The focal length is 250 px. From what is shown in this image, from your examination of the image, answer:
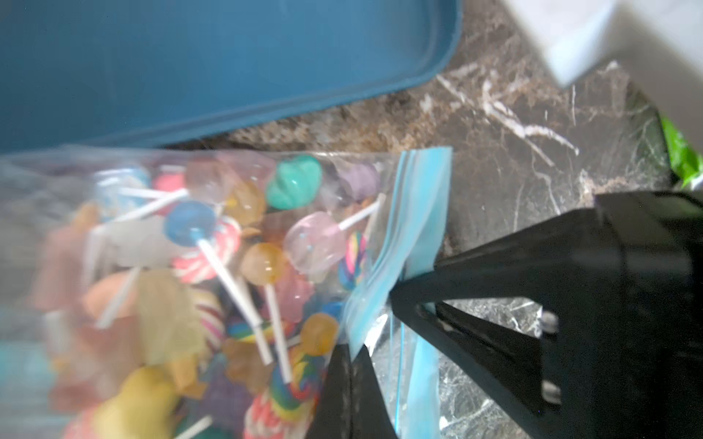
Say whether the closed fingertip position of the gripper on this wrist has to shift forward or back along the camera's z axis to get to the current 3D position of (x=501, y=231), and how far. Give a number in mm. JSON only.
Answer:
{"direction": "forward", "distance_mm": 50}

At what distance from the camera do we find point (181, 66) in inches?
3.65

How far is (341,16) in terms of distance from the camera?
110mm

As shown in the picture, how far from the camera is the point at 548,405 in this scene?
72mm

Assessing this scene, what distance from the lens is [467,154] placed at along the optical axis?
0.137 meters

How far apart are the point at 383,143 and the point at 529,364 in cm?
10.4

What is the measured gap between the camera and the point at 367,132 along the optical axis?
12.0cm

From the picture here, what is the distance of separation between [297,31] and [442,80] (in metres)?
0.077

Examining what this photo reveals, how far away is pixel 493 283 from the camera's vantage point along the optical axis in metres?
0.078

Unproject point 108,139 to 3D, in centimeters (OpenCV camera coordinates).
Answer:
(-8.5, -2.7, 8.7)

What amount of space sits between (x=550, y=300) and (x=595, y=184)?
0.528 feet

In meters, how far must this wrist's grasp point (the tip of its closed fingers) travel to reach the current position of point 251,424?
0.037

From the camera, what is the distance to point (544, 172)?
0.154 meters

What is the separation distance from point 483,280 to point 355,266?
46 millimetres

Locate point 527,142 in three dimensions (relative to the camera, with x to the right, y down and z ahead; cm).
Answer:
(11.0, -4.4, 15.0)

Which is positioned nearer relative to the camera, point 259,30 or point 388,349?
point 259,30

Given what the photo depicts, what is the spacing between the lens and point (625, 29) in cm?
4.8

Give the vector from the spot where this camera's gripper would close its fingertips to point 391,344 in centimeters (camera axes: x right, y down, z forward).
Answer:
(2.2, 0.9, 3.1)

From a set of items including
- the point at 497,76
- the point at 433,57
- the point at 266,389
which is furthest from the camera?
the point at 497,76

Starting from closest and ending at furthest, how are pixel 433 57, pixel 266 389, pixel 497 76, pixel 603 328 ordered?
pixel 603 328 < pixel 266 389 < pixel 433 57 < pixel 497 76

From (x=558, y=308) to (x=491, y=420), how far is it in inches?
4.97

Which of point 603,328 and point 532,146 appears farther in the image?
point 532,146

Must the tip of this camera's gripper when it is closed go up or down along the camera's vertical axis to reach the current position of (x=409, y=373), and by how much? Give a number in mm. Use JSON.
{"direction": "down", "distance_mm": 25}

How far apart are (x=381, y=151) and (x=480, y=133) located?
0.063m

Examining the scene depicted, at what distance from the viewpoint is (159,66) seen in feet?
0.297

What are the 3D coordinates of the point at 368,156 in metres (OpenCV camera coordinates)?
(0.010, -0.029, 0.120)

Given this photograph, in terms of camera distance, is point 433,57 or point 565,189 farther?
point 565,189
